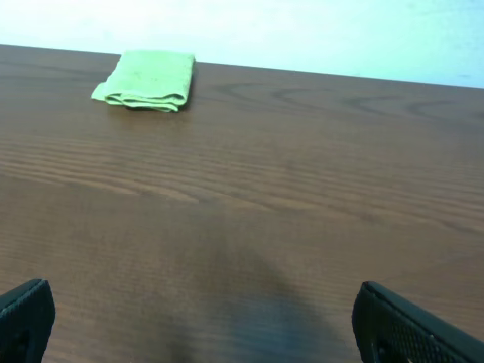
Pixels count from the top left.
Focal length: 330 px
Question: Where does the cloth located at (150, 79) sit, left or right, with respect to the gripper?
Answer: Left.

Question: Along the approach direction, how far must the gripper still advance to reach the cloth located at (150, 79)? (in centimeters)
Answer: ~40.7 cm.

